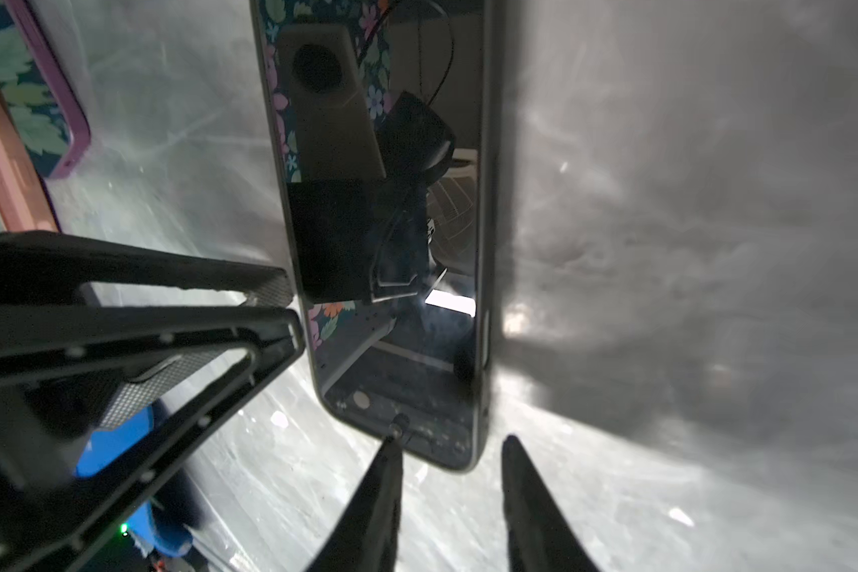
[request] Tell me the sideways distance I'd have to cover to line up with the phone at [387, 181]. Report lengths in m. Return JSON. Count right as positive.
[reply] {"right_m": -0.015}
[request] I need to know whether the purple case at [72, 154] is less than 0.6m from the hand's fingertips. Return JSON.
[reply] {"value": true}
[request] Along the gripper's pointing direction, would the phone at [387, 181] lie beyond a 0.02m advance? Return JSON.
[reply] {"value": true}
